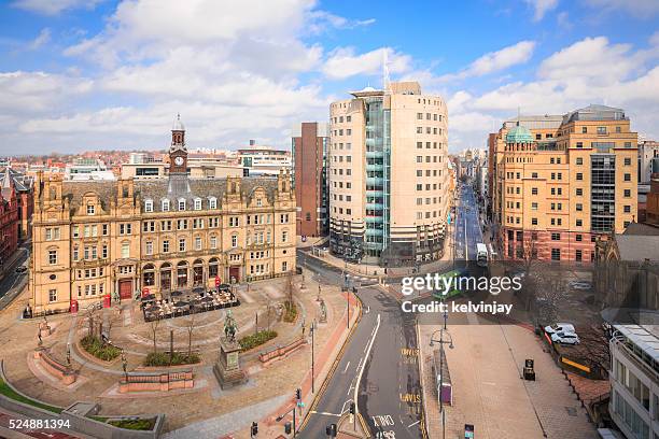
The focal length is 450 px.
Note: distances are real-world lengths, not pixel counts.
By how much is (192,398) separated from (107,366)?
12376 millimetres

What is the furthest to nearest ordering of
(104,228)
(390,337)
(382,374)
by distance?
1. (104,228)
2. (390,337)
3. (382,374)

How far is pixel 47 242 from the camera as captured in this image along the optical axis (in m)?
63.7

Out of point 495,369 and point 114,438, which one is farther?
point 495,369

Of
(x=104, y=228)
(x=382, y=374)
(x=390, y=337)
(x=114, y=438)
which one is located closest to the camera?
(x=114, y=438)

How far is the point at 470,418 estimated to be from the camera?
123ft

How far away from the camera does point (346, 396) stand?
4138 centimetres

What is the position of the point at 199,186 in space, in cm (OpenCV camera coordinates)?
(-2293, -581, 7969)

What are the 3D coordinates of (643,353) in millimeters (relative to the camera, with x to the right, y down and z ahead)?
(21202, 9056, 30453)

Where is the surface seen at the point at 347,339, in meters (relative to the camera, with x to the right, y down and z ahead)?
(2.18, 14.73, 55.31)

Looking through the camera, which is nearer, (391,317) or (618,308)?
(618,308)

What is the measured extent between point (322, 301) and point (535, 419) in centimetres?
3447

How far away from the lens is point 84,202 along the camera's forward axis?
6681cm

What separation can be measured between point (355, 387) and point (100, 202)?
4875 cm

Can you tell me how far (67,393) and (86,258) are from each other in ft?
99.6

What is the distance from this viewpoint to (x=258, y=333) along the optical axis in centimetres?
5431

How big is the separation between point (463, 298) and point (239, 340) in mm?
37092

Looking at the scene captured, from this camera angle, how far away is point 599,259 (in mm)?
66625

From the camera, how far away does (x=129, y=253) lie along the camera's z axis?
7019 cm

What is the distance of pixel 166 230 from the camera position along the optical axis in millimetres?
73188

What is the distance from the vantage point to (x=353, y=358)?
49.7 meters

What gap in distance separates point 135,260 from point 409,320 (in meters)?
42.7

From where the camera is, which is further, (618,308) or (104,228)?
(104,228)
